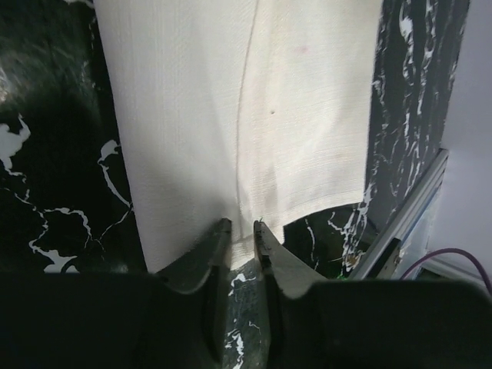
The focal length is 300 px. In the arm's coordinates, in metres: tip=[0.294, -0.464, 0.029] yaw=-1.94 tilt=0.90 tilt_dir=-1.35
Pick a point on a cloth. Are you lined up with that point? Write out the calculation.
Cloth: at (241, 95)
Where the gripper would land, going straight down: (230, 219)
Error right in the picture: about 0.008 m
Error up in the picture: about 0.061 m
Picture right, in the arm's axes = (cos(yaw), sin(yaw)) = (cos(-1.94), sin(-1.94)) = (-0.361, -0.933)
Picture up, in the arm's axes = (-sin(yaw), cos(yaw)) = (0.933, -0.361)
Move = error right * picture right + error up * picture up = 0.008 * (-0.361, -0.933) + 0.061 * (0.933, -0.361) = (0.054, -0.029) m
New position = tip + move = (0.294, -0.464) + (0.054, -0.029) = (0.348, -0.493) m
Length of the move = sqrt(0.054^2 + (-0.029)^2) = 0.061 m
Lined up (within 0.02 m)? 0.061 >= 0.02, so no
